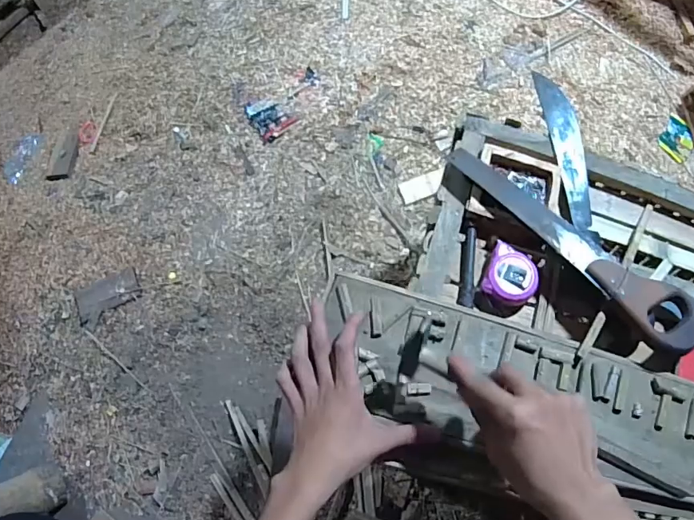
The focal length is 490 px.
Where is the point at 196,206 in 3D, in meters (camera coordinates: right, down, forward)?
(-0.314, -0.115, 0.993)

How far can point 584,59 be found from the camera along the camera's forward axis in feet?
3.414

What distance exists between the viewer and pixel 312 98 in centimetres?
103.5

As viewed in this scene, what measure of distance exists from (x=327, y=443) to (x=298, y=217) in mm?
619

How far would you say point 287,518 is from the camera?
0.350 metres

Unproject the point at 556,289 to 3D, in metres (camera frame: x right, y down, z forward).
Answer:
(0.234, 0.031, 0.517)

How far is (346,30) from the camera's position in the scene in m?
1.096

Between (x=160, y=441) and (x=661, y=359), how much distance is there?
83.5cm

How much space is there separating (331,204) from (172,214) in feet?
1.100

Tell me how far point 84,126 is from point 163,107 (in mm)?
223

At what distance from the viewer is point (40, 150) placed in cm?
106.0

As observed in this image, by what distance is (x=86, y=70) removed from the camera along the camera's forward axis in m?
1.149

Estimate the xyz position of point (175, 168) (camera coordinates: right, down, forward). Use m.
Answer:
(-0.378, -0.204, 1.026)

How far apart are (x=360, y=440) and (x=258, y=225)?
0.631 metres

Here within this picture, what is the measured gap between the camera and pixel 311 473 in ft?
1.240

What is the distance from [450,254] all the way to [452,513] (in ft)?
1.711

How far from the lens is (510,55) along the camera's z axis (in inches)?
41.42

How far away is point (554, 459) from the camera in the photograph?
312mm
